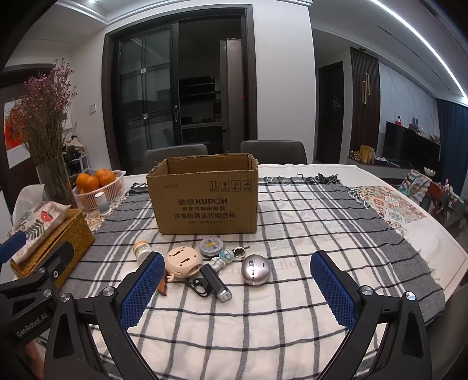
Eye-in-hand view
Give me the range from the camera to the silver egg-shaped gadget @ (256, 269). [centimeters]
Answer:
28.1
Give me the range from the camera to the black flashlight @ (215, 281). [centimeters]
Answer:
26.0
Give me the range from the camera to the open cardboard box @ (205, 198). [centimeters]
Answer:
35.8
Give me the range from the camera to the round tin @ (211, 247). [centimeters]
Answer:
34.4
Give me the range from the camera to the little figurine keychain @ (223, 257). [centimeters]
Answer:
31.5
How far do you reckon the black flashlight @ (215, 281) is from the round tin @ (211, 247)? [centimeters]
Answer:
9.3
